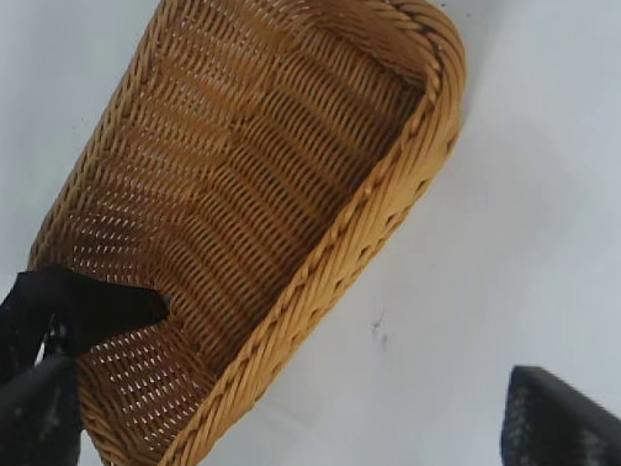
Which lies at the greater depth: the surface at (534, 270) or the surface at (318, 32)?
the surface at (318, 32)
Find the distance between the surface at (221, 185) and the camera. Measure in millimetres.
approximately 399 mm
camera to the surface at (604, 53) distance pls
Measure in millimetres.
approximately 282 mm
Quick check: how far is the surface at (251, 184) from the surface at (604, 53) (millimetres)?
approximately 201 mm
